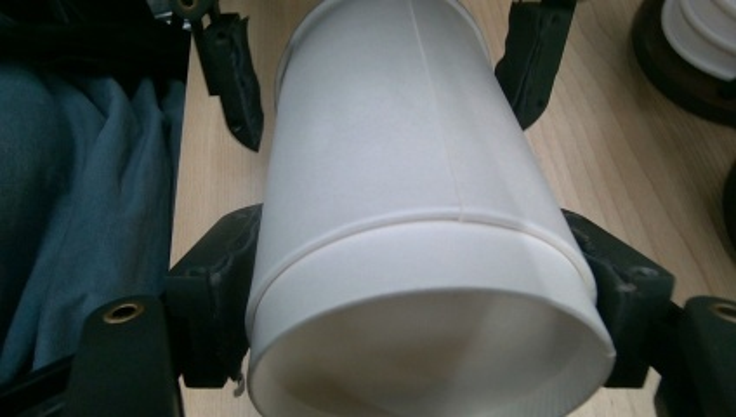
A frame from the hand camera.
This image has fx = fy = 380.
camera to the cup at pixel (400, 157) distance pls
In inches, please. 2.5 inches.
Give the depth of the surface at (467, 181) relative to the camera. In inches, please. The depth is 2.4 inches.
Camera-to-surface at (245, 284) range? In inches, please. Maybe 3.0 inches.
